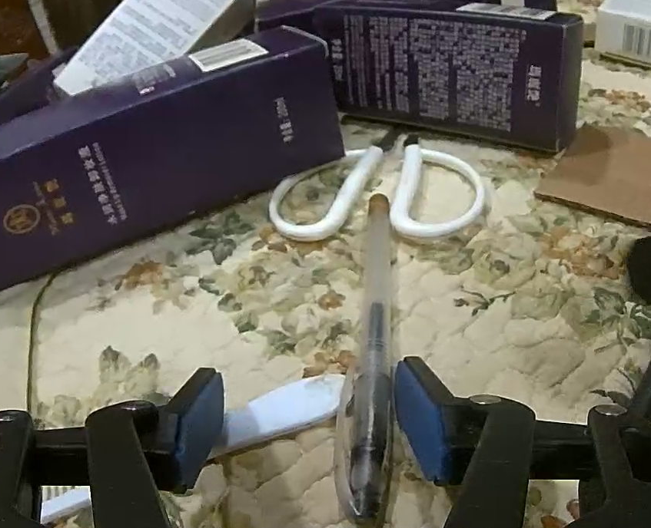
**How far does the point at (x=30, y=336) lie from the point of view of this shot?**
0.207 metres

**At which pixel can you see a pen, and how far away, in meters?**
(x=366, y=399), 0.156 metres

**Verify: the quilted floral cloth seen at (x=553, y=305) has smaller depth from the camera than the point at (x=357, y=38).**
Yes

